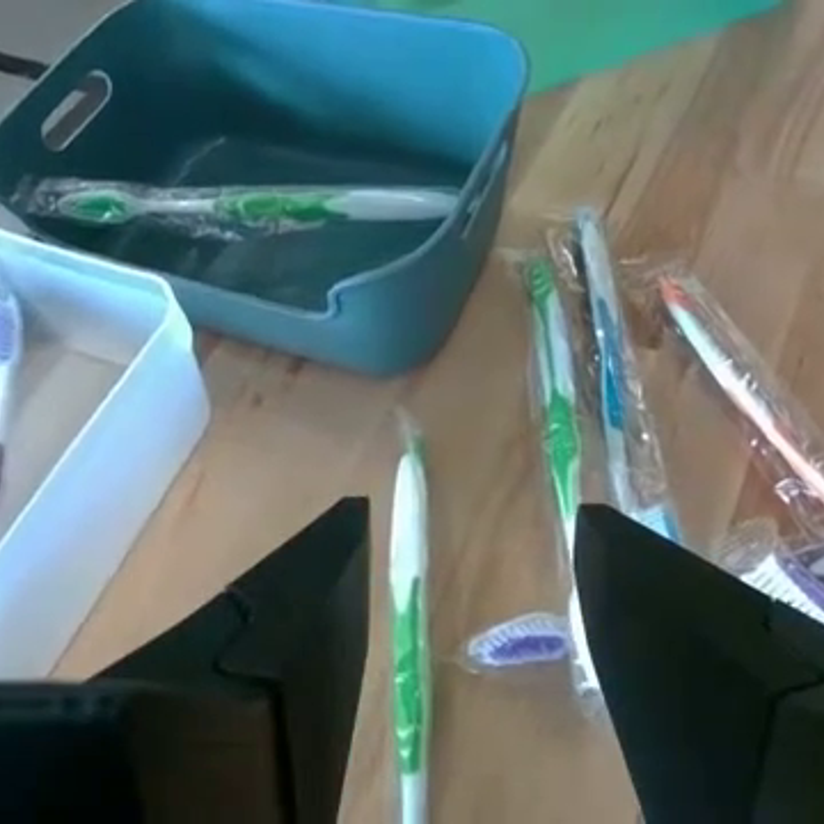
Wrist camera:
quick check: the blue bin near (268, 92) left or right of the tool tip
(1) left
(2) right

1

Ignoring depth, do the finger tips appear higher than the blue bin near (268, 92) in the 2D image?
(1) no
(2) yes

1

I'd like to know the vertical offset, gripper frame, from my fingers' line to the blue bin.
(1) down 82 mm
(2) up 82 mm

2

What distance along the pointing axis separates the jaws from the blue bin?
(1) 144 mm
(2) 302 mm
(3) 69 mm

2

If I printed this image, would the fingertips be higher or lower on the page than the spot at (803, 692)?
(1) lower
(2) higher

2

